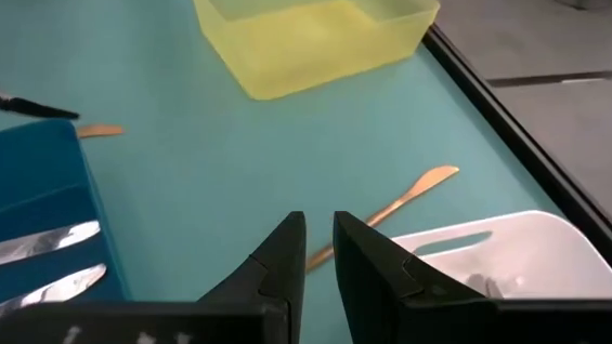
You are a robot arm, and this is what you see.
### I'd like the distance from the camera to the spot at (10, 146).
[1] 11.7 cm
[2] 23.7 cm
2

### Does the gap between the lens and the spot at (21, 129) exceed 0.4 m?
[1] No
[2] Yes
1

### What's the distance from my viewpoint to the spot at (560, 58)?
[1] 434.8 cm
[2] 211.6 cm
2

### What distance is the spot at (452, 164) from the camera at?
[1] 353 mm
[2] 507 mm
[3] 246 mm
1

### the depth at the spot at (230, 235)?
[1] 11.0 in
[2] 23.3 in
1

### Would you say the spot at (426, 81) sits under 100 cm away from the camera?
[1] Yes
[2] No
1

